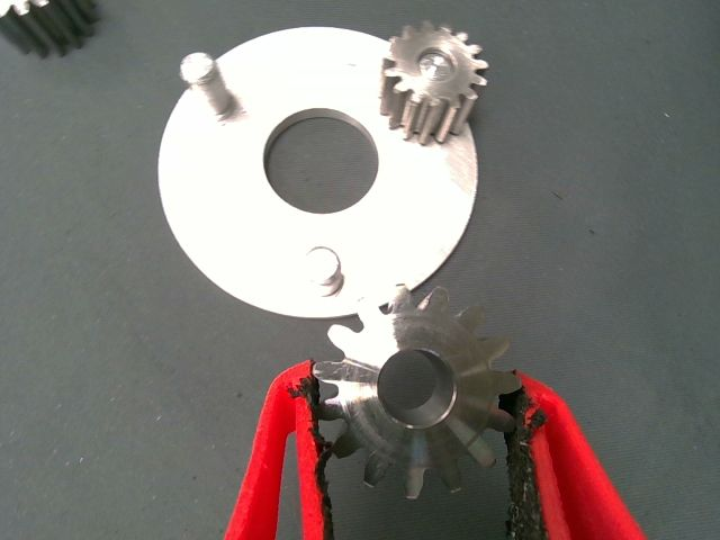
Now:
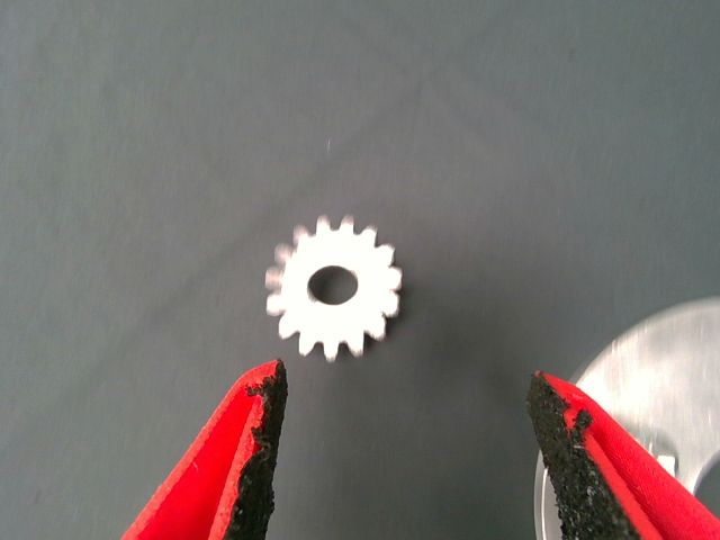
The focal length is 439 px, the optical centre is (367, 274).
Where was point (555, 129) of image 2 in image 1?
out of view
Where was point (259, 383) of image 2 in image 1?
on the gripper
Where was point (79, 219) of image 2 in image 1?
out of view
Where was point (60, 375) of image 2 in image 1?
out of view
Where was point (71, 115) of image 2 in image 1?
out of view
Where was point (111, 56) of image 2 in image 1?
out of view
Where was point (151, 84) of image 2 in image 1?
out of view
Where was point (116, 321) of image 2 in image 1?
out of view
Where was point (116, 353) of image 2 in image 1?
out of view
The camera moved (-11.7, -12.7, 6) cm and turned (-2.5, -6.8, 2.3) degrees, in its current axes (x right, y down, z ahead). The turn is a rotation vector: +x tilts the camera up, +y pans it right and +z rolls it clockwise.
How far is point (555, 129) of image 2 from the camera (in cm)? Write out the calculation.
Same point in image 1: out of view, so can't triangulate
Depth: about 15.7 cm
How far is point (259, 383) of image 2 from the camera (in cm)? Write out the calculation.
Same point in image 1: it moves with the camera, so can't triangulate
Depth: about 8.4 cm
